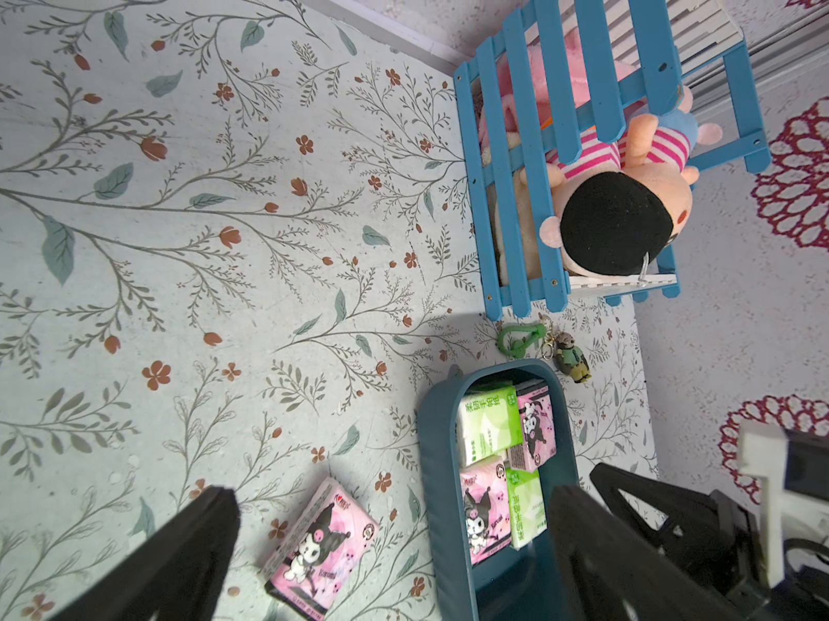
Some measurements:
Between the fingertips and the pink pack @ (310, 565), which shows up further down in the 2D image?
The pink pack @ (310, 565).
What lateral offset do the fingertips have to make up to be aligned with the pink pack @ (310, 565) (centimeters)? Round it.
Left: 6 centimetres.
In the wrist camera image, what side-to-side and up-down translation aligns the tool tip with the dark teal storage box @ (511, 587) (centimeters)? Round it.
Right: 12 centimetres, then down: 33 centimetres.
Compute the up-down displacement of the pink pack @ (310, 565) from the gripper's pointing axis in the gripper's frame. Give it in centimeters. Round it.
Down: 17 centimetres.
